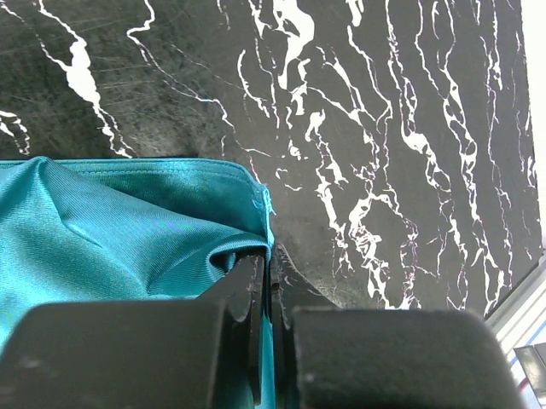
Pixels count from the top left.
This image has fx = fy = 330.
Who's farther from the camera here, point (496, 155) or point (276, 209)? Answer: point (496, 155)
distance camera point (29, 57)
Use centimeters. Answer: 14.6 centimeters
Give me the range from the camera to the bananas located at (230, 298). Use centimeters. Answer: not visible
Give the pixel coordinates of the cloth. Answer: (128, 230)
